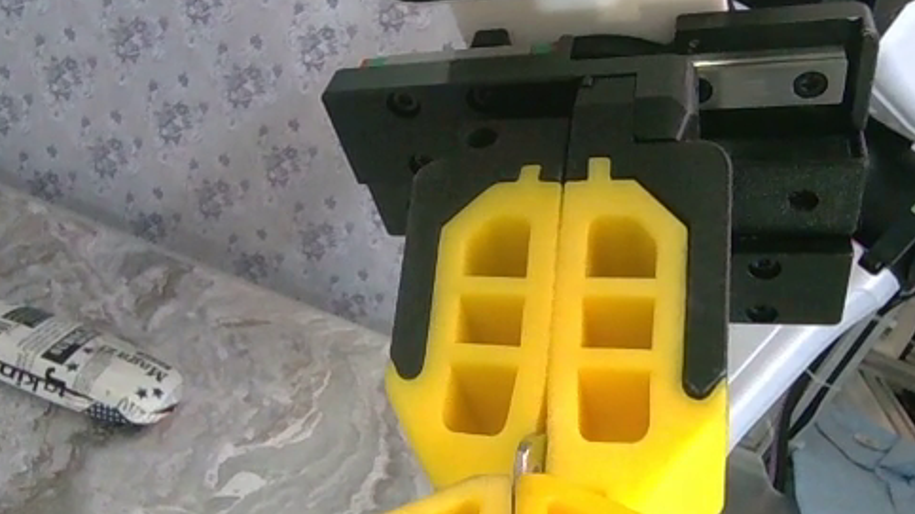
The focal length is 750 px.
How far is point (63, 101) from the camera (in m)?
0.749
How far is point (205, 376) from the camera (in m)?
0.604
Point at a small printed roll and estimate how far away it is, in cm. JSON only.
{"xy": [65, 365], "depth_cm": 50.8}
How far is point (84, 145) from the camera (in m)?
0.768
